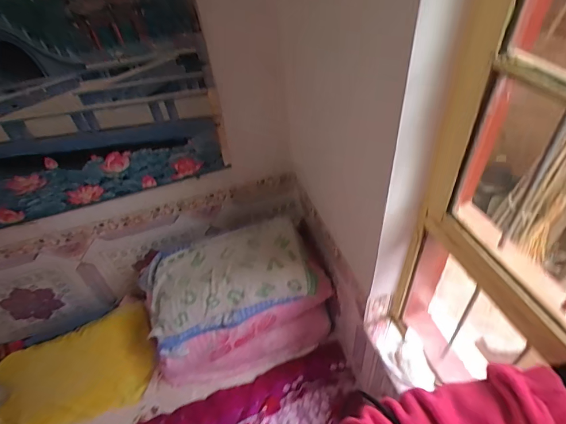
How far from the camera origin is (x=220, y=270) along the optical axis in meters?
1.253

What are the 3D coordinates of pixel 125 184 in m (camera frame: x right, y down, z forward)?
(-0.545, -0.094, 1.255)

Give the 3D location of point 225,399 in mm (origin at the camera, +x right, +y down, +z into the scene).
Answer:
(-219, 713, 1380)

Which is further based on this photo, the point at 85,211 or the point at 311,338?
the point at 311,338

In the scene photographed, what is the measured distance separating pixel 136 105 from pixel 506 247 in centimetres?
103.7

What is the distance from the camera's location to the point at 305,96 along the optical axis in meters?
1.346

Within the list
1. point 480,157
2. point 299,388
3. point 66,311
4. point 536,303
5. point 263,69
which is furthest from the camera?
point 66,311

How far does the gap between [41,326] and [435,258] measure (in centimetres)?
163.8

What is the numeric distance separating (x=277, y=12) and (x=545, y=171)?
2.206 m

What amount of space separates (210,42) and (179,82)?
0.153 metres

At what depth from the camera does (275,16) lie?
117.6cm

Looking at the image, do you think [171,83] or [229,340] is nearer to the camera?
[171,83]

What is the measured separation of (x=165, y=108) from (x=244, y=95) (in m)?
0.266

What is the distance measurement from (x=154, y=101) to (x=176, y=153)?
0.656 ft

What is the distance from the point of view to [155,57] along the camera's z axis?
1043 mm

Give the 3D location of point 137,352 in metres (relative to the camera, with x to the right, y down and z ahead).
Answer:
(-0.613, 0.594, 1.530)

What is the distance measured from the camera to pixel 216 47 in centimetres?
110.4

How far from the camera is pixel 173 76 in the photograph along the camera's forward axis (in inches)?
43.10

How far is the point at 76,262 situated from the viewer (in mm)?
1400

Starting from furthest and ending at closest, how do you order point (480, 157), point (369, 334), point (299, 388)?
point (299, 388) > point (369, 334) > point (480, 157)

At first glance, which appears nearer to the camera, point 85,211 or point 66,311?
point 85,211

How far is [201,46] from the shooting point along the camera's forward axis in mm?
1077

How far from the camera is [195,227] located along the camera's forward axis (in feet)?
4.844
